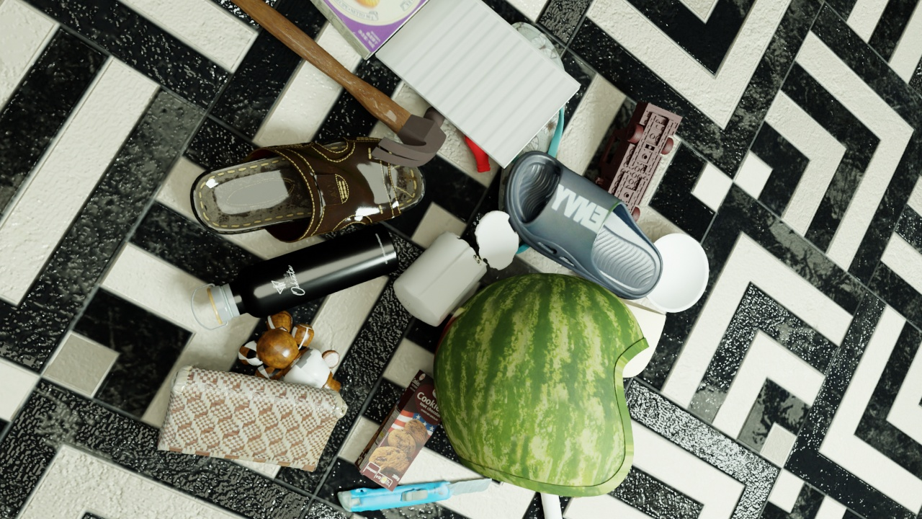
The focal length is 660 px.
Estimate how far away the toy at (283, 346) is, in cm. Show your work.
Edge pixels: (242, 345), (339, 361)
Real span across the line of sight ≈ 11.4 cm
Span in pixels = √((339 - 242)² + (361 - 345)²) = 98 px
Depth = focal length × real span / span in pixels = 660 × 11.4 / 98 = 76.8 cm
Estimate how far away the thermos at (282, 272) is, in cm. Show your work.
Edge pixels: (191, 312), (394, 246)
Real span across the line of sight ≈ 24.4 cm
Span in pixels = √((394 - 191)² + (312 - 246)²) = 213 px
Depth = focal length × real span / span in pixels = 660 × 24.4 / 213 = 75.6 cm
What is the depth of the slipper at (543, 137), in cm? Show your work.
Edge pixels: (518, 22), (501, 209)
Real span across the line of sight ≈ 24.0 cm
Span in pixels = √((518 - 501)² + (209 - 22)²) = 188 px
Depth = focal length × real span / span in pixels = 660 × 24.0 / 188 = 84.3 cm
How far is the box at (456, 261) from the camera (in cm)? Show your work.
Edge pixels: (403, 307), (509, 216)
Real span across the line of sight ≈ 17.1 cm
Span in pixels = √((509 - 403)² + (307 - 216)²) = 140 px
Depth = focal length × real span / span in pixels = 660 × 17.1 / 140 = 80.6 cm
